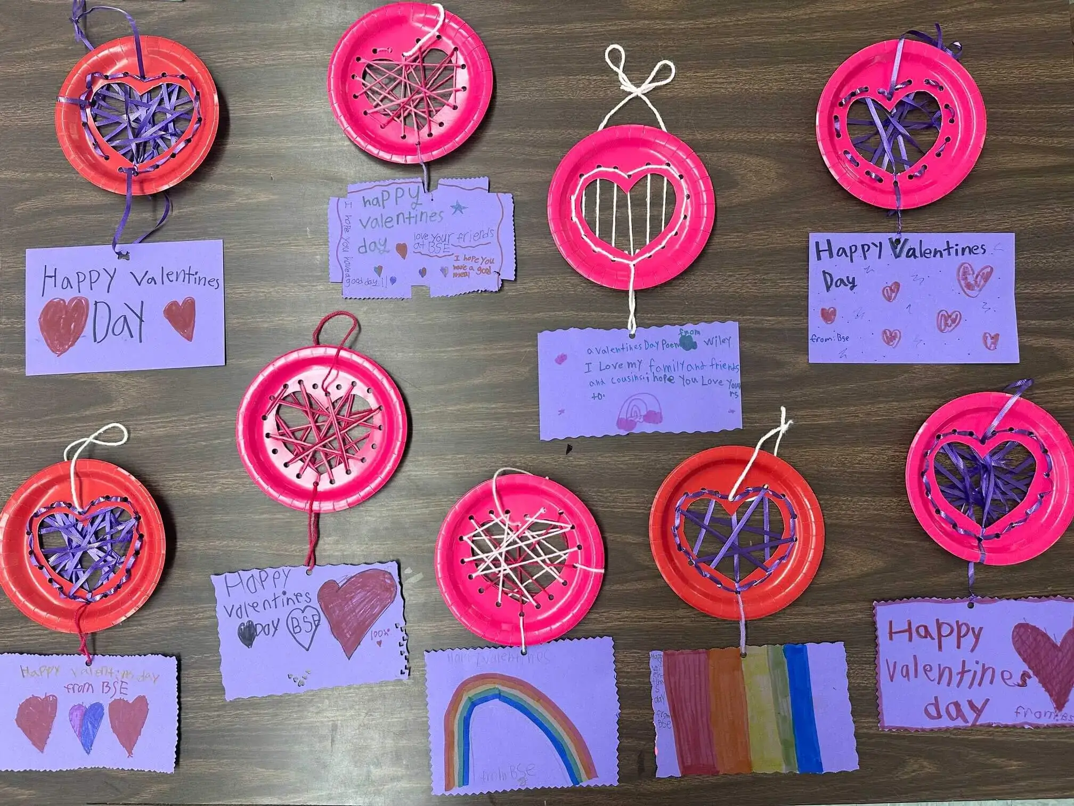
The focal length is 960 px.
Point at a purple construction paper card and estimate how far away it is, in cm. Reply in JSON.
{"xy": [912, 299], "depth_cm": 100.9}
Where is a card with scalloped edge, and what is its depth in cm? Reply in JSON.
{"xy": [309, 629], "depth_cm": 99.7}
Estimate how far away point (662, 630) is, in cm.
99.8
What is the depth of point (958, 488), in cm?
100.0
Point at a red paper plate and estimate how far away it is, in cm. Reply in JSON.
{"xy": [711, 507], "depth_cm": 100.2}
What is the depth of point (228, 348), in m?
1.016
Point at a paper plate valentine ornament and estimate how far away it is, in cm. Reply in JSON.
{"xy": [632, 199], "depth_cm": 101.4}
